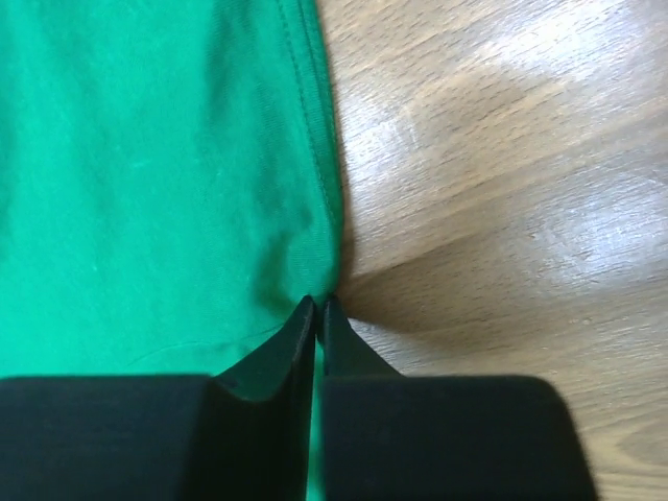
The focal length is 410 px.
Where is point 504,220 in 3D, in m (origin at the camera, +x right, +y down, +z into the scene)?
(0.050, -0.010, 0.123)

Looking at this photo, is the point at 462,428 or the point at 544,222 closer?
the point at 462,428

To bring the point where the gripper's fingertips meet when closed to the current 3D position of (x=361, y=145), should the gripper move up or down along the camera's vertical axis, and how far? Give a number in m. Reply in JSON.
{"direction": "up", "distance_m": 0.054}

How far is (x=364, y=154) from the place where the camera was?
0.13 meters

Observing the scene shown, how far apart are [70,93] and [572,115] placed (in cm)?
17.7

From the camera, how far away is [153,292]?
0.18m

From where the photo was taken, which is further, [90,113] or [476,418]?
[90,113]

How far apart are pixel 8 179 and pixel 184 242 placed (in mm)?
95

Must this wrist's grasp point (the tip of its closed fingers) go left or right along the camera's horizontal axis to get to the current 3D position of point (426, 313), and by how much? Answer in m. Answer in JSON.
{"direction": "right", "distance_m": 0.037}

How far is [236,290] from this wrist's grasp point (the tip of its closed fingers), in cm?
3.7

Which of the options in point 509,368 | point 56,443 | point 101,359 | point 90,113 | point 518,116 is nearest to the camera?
point 56,443

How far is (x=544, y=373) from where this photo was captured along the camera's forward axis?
13.2 centimetres

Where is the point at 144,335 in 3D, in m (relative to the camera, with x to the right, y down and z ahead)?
(-0.089, 0.038, 0.189)

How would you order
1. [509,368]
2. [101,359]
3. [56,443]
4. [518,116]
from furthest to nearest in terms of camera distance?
[101,359] > [509,368] > [518,116] > [56,443]

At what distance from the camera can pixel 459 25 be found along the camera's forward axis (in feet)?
0.37

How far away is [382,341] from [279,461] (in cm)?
9.3

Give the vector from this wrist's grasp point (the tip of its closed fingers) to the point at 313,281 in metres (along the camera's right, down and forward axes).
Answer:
(-0.002, -0.009, 0.000)

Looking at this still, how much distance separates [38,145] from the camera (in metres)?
0.17

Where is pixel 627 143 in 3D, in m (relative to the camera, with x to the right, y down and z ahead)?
(0.077, -0.029, 0.107)

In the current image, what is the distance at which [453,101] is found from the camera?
118 mm

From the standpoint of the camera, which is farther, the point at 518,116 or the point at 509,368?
the point at 509,368

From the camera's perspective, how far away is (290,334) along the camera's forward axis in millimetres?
106

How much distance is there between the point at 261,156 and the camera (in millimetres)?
142

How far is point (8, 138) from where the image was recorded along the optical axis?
177mm

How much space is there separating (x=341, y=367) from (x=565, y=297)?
7.9cm

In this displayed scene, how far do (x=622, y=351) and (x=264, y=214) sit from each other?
123 millimetres

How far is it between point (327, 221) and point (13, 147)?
0.489 ft
